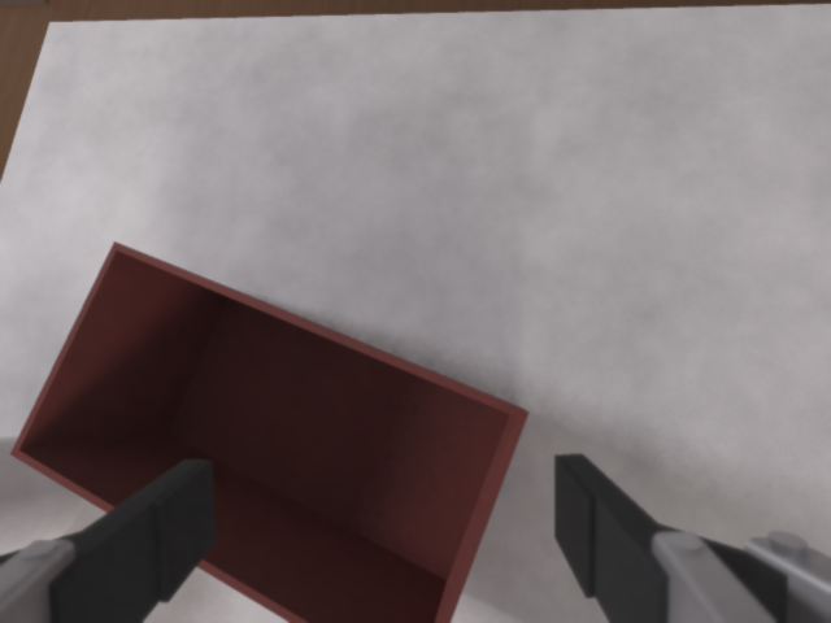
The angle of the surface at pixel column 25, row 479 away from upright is 0 degrees.
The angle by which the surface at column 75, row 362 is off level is 90 degrees.
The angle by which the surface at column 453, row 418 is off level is 0 degrees.
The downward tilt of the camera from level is 75 degrees.
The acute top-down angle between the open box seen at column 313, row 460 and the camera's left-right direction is 23 degrees.
